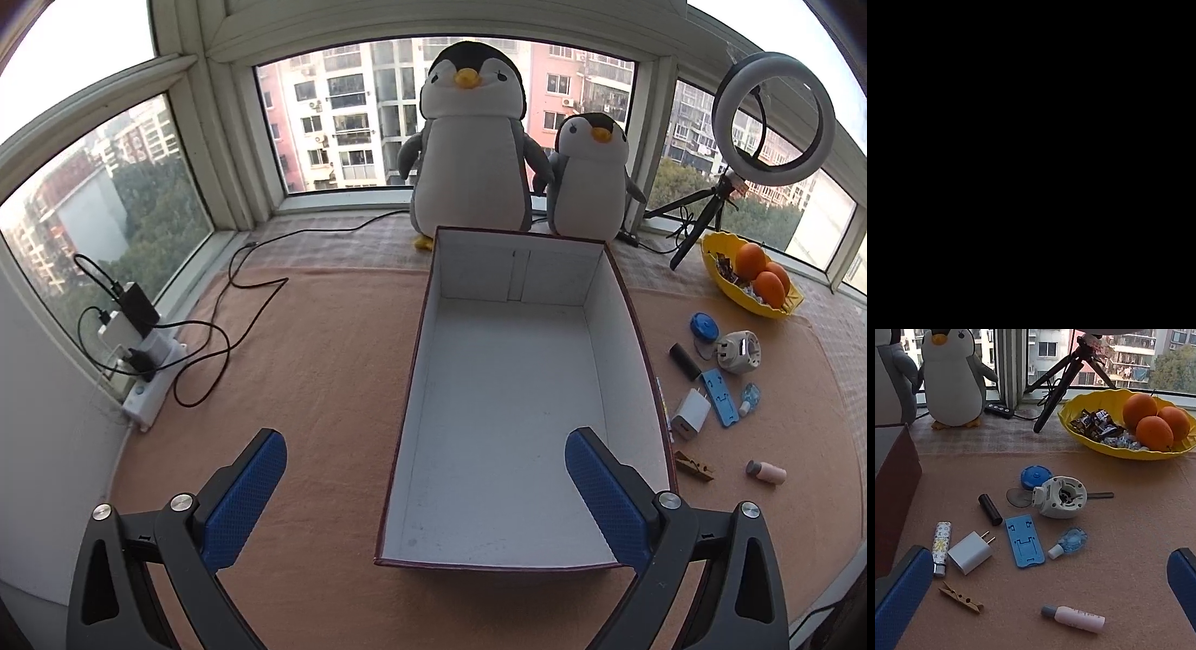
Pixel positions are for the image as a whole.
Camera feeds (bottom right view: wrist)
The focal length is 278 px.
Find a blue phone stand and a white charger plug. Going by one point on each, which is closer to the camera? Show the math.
Blue phone stand: at (1024, 541), depth ≈ 35.7 cm
White charger plug: at (971, 552), depth ≈ 32.1 cm
Compare the depths: 32.1 < 35.7
Closer: white charger plug
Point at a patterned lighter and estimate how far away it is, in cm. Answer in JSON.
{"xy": [941, 547], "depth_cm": 33.6}
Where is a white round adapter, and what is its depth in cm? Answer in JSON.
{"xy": [1062, 496], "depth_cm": 38.9}
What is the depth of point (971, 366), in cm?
48.4
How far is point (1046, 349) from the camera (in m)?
0.580
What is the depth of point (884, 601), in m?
0.068
